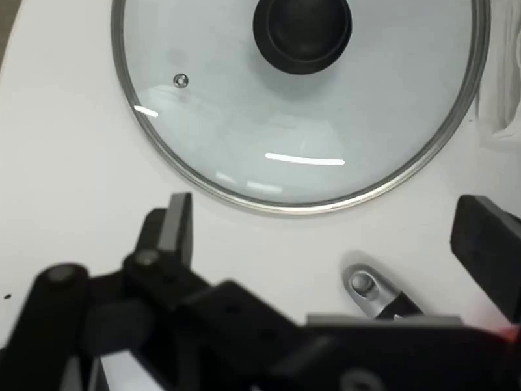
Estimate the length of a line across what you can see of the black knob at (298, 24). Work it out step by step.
True span ≈ 5.6 cm
Endpoints: (253, 24), (351, 24)
Span in pixels = 351 - 253 = 98 px
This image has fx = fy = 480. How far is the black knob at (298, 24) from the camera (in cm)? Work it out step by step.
Depth = focal length · true span / span in pixels = 480 · 5.6 / 98 = 27.4 cm
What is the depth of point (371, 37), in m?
0.323
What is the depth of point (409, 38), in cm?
32.2
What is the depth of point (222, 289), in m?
0.099
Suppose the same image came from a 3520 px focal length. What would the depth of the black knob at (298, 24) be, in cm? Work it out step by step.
Depth = focal length · true span / span in pixels = 3520 · 5.6 / 98 = 201.1 cm
